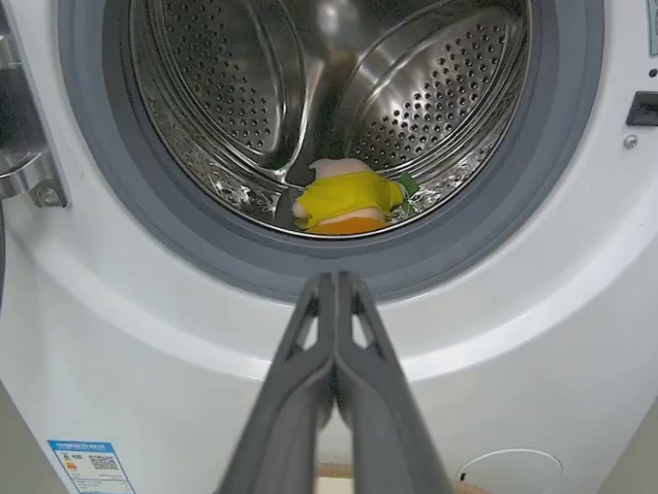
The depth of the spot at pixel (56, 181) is 34.2 cm.
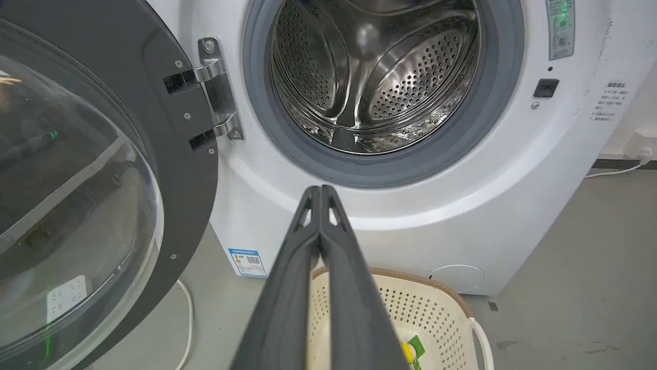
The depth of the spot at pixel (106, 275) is 29.5 cm.
